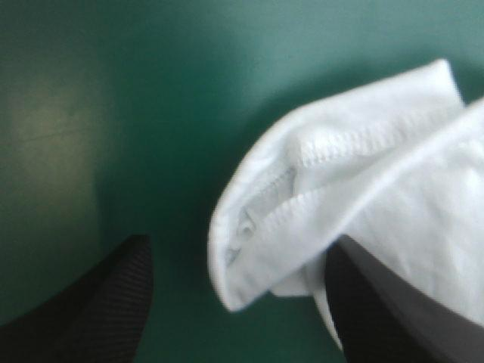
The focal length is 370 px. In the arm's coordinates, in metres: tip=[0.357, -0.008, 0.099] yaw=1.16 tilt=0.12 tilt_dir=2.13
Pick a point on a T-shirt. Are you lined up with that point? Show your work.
T-shirt: at (326, 197)
Where the gripper would land: (243, 256)
Gap right in the image ≈ 0.027 m
Gap up in the image ≈ 0.019 m
Image right, in the arm's axes = (cos(yaw), sin(yaw)) = (cos(1.16), sin(1.16)) = (0.399, 0.917)
Image up, in the arm's axes = (-sin(yaw), cos(yaw)) = (-0.917, 0.399)
Move = gap right * image right + gap up * image up = 0.027 * (0.399, 0.917) + 0.019 * (-0.917, 0.399) = (-0.007, 0.032) m
Goal = tip + move = (0.357, -0.008) + (-0.007, 0.032) = (0.350, 0.024) m
Distance to move = sqrt((-0.007)^2 + 0.032^2) = 0.033 m
Lined up (within 0.02 m)? 0.033 >= 0.02, so no
